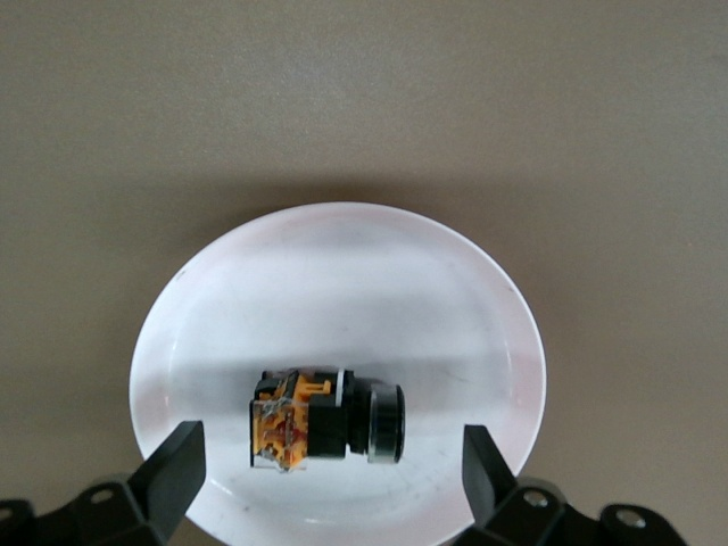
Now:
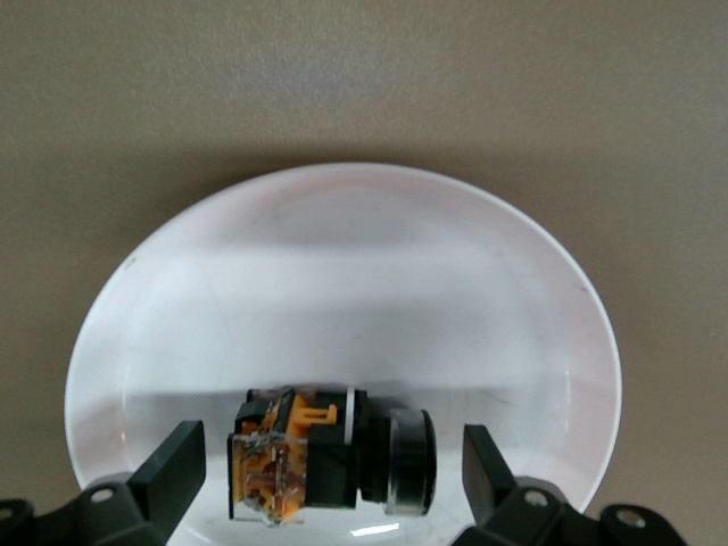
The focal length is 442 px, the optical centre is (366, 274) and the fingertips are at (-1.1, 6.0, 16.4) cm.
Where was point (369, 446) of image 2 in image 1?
[355, 409]
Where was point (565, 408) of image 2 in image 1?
[507, 385]
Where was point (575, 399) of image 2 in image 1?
[513, 377]
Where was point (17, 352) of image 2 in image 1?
[90, 345]
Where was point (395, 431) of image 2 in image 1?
[374, 400]
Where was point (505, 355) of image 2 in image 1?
[459, 342]
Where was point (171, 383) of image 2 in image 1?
[205, 366]
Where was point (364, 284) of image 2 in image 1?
[350, 289]
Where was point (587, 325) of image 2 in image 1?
[517, 319]
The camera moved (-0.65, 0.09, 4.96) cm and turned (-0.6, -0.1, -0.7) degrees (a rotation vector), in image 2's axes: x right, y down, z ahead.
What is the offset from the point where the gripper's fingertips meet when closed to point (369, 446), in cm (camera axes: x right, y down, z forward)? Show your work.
Match in image 1: (355, 409)
Lens distortion: small
Without the rotation = (355, 409) rotated by (0.6, 0.1, 0.7) degrees = (354, 404)
Parallax in y = 404 - 446 = -42 px
Pixels from centre = 404 - 274 = 130 px
Depth = (focal length * move down - pixels from centre * move ahead) / parallax = (442 * 0.09 - 130 * 4.96) / (-42) = (39.78 - 644.8) / (-42) = -605.02 / (-42) = 14.4 cm
Right of the camera = (x - centre x) * depth / focal length = (369 - 366) * 14.4 / 442 = 0.1 cm
Down from the camera = (y - centre y) * depth / focal length = (446 - 274) * 14.4 / 442 = 5.6 cm
Offset = (right, down, depth) - fingertips = (0.1, 5.6, 14.4) - (-1.1, 6.0, 16.4) = (1.2, -0.4, -2.0) cm
Would closing now pinch that exact spot? yes
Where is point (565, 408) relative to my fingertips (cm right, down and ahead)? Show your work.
Match in image 1: (507, 385)
Lens distortion: small
Without the rotation = (507, 385) rotated by (0.6, 0.1, 0.7) degrees = (506, 382)
Parallax in x = 506 - 565 = -59 px
Pixels from centre = 506 - 366 = 140 px
Depth = (focal length * move right - pixels from centre * move ahead) / parallax = (442 * (-0.65) - 140 * 4.96) / (-59) = (-287.3 - 694.4) / (-59) = -981.7 / (-59) = 16.6 cm
Right of the camera = (x - centre x) * depth / focal length = (565 - 366) * 16.6 / 442 = 7.5 cm
Down from the camera = (y - centre y) * depth / focal length = (408 - 274) * 16.6 / 442 = 5.0 cm
Offset = (right, down, depth) - fingertips = (7.5, 5.0, 16.6) - (-1.1, 6.0, 16.4) = (8.6, -1.0, 0.2) cm
Would closing now pinch that exact spot? no
